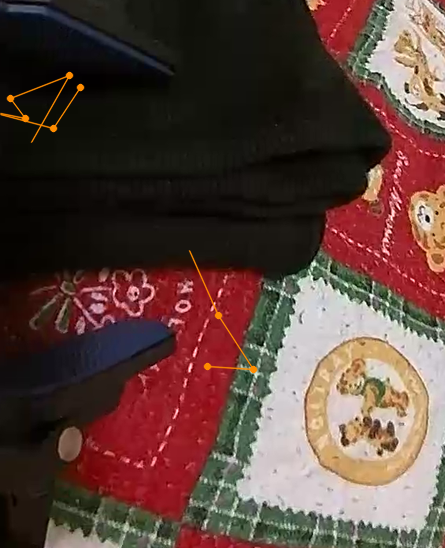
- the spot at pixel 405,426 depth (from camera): 14.3 cm.
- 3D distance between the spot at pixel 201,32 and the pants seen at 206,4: 1.1 cm.
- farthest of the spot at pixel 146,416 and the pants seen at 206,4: The pants seen at 206,4.
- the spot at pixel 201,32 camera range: 13.2 cm.
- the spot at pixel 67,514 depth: 9.5 cm.
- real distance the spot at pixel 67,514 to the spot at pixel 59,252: 6.1 cm.
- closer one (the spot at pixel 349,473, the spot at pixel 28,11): The spot at pixel 28,11.
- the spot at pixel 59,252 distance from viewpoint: 11.2 cm.
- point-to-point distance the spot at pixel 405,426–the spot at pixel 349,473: 2.7 cm.
